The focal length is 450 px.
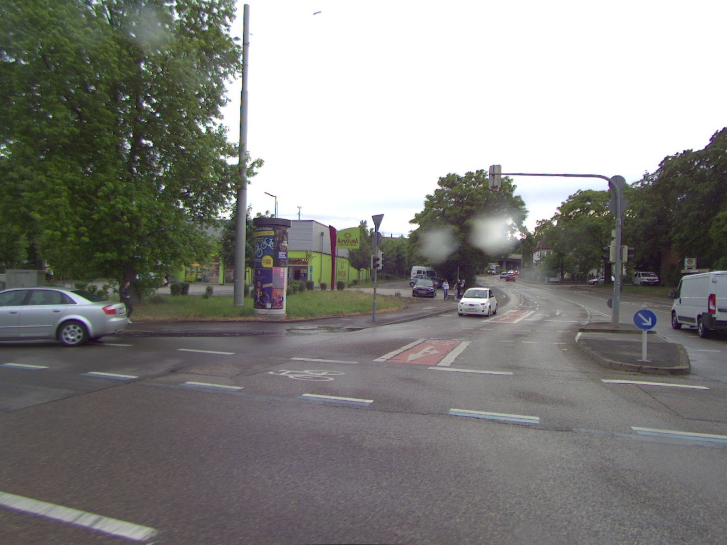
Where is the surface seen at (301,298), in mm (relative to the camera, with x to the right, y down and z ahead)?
(-3247, 1311, 23511)

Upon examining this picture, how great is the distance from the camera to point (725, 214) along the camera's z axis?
34.9 meters

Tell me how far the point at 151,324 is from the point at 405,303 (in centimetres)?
1587

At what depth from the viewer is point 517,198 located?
168 ft

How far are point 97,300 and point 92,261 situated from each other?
20.8 ft

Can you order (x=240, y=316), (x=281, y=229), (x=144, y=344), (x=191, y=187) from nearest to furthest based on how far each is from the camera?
(x=144, y=344)
(x=240, y=316)
(x=281, y=229)
(x=191, y=187)

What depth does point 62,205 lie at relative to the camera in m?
14.1

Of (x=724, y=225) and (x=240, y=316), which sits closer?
(x=240, y=316)

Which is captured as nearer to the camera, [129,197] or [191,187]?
[129,197]

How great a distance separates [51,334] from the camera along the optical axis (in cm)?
1141

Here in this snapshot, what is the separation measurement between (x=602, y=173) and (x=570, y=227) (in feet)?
158

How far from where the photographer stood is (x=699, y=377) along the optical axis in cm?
774

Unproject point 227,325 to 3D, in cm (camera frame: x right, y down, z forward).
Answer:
(-458, 173, 1500)

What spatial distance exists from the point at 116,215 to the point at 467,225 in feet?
133

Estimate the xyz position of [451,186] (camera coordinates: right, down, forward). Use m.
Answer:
(10.02, -9.33, 51.21)

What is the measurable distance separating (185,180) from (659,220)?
151ft

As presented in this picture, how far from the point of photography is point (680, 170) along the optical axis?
40263 millimetres

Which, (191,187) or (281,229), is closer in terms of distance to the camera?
(281,229)

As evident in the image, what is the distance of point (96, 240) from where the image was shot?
16126 mm

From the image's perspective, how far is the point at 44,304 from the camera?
10538 mm

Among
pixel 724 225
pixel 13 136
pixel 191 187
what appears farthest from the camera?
pixel 724 225

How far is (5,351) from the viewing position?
27.3ft

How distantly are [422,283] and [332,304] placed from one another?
1608 centimetres
